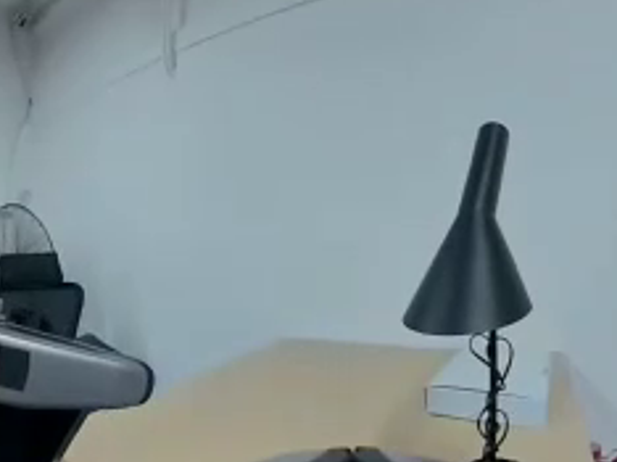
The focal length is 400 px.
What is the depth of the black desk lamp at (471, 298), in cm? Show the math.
Physical span: about 12.6 cm
Opposite edges: (416, 295), (532, 302)
Span in the image = sqrt((532 - 416)^2 + (302 - 295)^2) = 116 px
Distance = focal length * physical span / span in the image = 400 * 12.6 / 116 = 43.4 cm
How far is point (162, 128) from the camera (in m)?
1.85
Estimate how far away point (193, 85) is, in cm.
176.8
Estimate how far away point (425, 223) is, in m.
1.35
